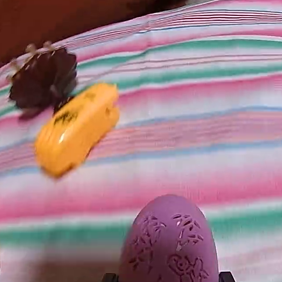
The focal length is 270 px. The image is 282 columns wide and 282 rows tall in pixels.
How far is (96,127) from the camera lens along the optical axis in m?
0.18

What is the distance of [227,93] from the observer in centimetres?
19.7

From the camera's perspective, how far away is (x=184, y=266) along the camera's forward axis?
9.4cm

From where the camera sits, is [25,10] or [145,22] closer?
[145,22]

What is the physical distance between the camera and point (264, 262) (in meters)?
0.11

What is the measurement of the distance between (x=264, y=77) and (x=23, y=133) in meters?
0.20

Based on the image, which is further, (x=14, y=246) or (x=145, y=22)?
(x=145, y=22)

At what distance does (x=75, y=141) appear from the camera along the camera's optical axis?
16.9 centimetres

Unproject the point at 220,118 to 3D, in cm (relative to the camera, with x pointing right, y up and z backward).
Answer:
(5.4, 1.7, -18.1)

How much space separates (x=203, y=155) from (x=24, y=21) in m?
0.41

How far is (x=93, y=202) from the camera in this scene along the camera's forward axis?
0.16 m

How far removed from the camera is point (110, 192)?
0.523 feet

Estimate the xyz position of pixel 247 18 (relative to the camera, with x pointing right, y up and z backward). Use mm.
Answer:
(115, 148, -275)

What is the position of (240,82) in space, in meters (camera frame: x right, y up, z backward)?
(0.076, 0.049, -0.203)

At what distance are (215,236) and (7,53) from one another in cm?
46.7

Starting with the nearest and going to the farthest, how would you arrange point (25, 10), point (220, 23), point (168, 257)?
point (168, 257)
point (220, 23)
point (25, 10)

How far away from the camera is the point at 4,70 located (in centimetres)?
34.5

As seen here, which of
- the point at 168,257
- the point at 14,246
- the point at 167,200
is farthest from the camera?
the point at 14,246

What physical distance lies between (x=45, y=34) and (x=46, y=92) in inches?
9.90

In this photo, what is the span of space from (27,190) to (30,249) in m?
0.04

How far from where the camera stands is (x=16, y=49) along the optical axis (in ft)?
1.41

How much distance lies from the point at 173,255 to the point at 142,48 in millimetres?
219

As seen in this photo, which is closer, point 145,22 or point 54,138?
point 54,138
